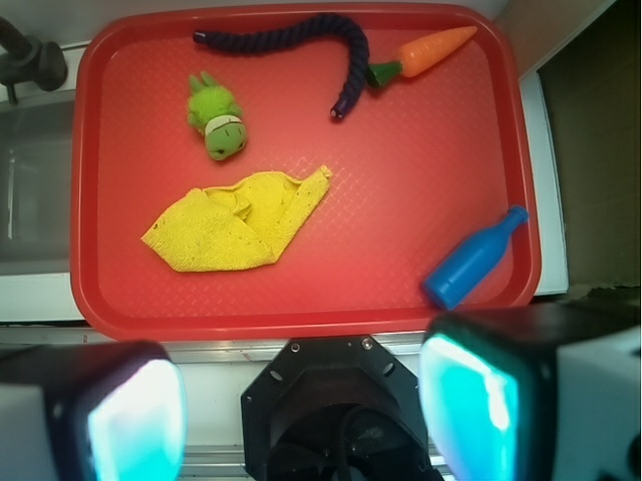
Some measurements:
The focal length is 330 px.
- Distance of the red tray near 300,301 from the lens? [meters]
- 0.304 meters
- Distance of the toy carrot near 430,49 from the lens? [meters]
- 0.306 meters
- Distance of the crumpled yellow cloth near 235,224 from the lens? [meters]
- 0.296 meters
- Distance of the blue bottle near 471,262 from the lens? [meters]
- 0.281 meters
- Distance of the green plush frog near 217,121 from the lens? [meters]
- 0.286 meters
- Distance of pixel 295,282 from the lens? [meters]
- 0.305 meters
